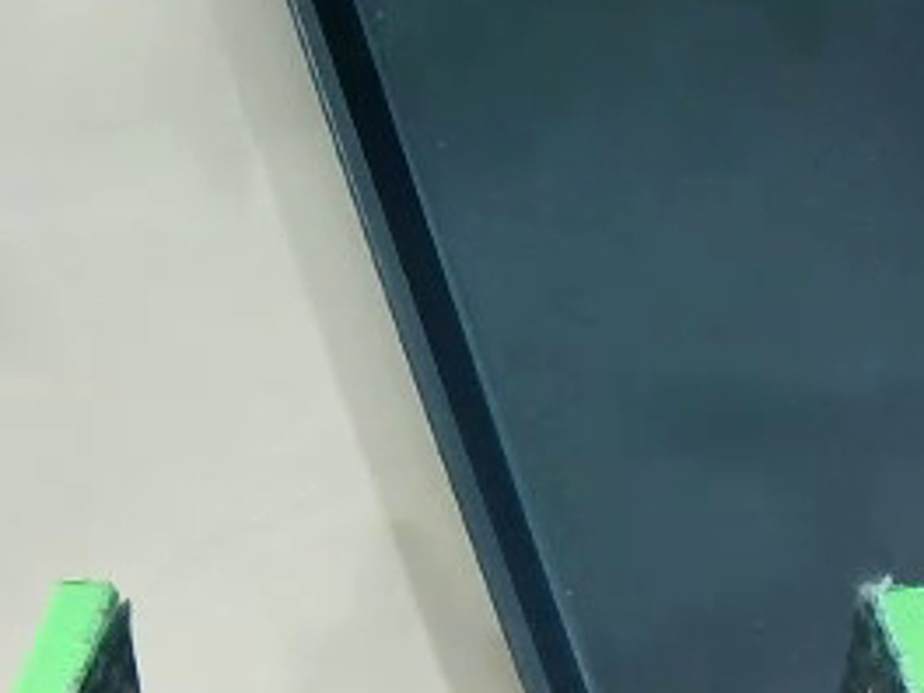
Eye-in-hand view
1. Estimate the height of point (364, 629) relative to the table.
0.0 cm
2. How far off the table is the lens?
25.1 cm
